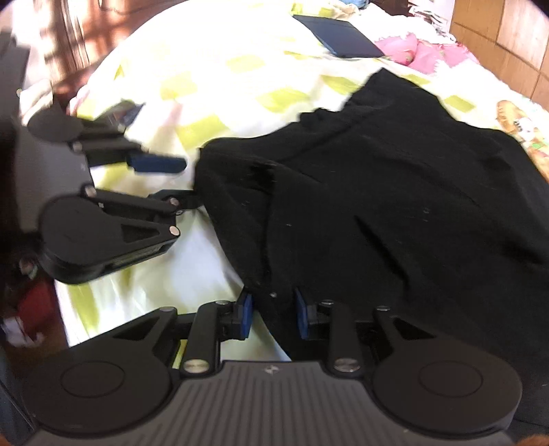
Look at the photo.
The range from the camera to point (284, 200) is 188 millimeters.
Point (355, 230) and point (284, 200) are 57 millimeters apart.
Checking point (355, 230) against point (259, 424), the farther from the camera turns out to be point (355, 230).
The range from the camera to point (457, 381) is 41 millimeters.
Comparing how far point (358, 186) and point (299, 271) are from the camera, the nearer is point (299, 271).
